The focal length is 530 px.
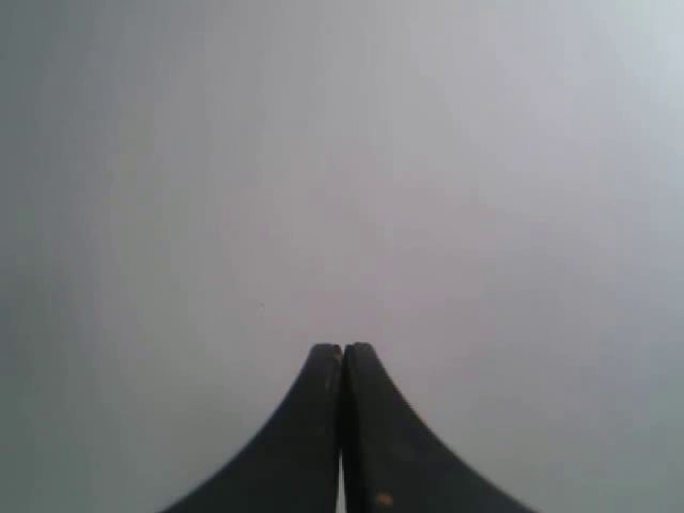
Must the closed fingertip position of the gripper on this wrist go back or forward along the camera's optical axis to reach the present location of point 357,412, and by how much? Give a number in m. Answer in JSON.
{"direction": "back", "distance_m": 0.033}

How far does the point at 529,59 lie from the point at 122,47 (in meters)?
0.297

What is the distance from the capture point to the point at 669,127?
14.77 inches

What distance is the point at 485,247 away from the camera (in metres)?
0.376

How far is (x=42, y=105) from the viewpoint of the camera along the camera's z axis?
0.390 metres

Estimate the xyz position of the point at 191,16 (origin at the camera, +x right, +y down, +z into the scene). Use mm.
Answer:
(-110, -161, 391)

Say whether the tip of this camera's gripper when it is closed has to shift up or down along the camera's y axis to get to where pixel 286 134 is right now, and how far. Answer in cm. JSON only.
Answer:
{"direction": "up", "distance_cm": 10.6}

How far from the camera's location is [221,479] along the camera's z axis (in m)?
0.067

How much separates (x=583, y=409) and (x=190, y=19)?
1.296 ft

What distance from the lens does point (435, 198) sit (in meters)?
0.379

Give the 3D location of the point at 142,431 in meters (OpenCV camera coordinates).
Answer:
(-0.139, 0.138, 0.374)

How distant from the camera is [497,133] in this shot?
380 millimetres

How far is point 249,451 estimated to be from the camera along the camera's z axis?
75 mm

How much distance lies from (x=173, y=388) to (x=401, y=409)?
12.82 inches

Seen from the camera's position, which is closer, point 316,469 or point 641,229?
point 316,469

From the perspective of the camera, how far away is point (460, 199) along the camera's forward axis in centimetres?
37.9

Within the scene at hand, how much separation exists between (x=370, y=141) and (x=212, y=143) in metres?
0.115

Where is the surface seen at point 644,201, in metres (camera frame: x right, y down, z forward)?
(0.214, -0.024, 0.373)

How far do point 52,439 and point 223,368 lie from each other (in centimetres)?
13.0

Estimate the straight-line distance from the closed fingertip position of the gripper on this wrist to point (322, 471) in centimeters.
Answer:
5.1

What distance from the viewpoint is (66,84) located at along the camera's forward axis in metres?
0.390

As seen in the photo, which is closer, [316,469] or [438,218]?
[316,469]

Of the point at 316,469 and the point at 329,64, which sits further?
the point at 329,64

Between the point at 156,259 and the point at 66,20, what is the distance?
0.190m

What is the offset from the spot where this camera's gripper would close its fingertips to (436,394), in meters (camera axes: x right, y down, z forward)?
(0.068, 0.080, 0.251)
